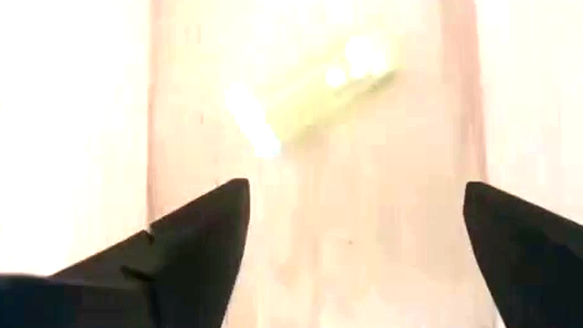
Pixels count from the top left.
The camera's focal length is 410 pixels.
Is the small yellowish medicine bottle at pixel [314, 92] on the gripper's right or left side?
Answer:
left
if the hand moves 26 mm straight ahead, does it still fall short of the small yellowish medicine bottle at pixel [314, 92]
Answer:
yes
